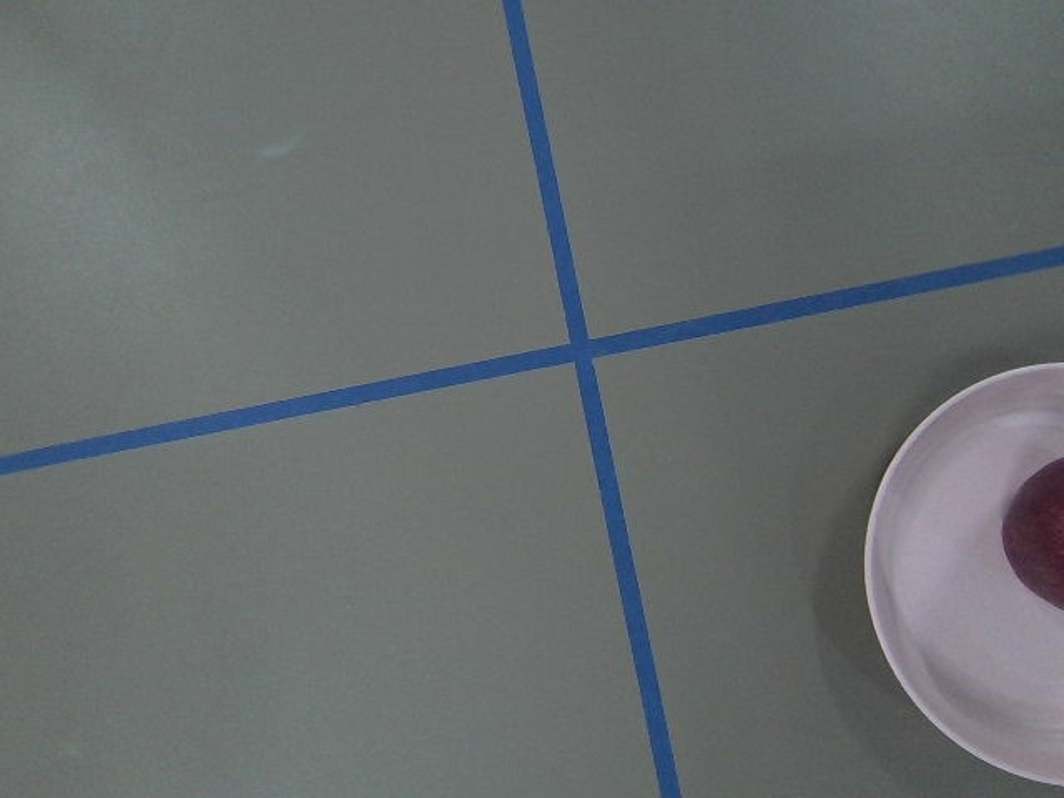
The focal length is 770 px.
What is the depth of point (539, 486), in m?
0.409
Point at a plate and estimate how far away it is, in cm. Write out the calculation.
Location: (940, 574)
Opposite edges: (964, 389), (964, 748)
Size in the image = 748 - 389 = 359 px
Real size ≈ 17.0 cm
Distance from the camera = focal length × real size / size in the image = 770 × 17.0 / 359 = 36.5 cm
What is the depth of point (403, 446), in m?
0.414
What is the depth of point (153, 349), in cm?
42.5
